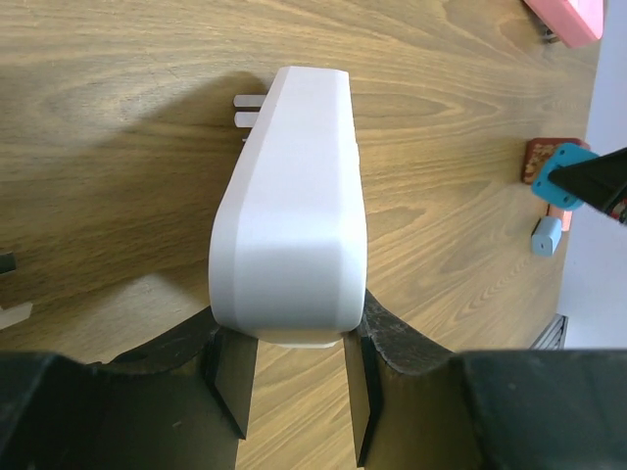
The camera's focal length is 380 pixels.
far object the surface at (x=540, y=171) vs the surface at (x=383, y=187): surface at (x=540, y=171)
3D distance between the surface at (x=236, y=31) and the surface at (x=561, y=144) (inches): 15.9
distance from the surface at (x=191, y=440) to the surface at (x=383, y=187) (inches): 8.6
the surface at (x=236, y=31)/the surface at (x=191, y=440) closer to camera: surface at (x=191, y=440)
distance from camera to the surface at (x=409, y=66) (inches): 10.2
the surface at (x=382, y=330) observed depth (inches): 3.6
the surface at (x=561, y=144) z distance from camera (inches): 16.7
Euclidean distance the surface at (x=540, y=171) to the surface at (x=409, y=66) (inches): 9.9
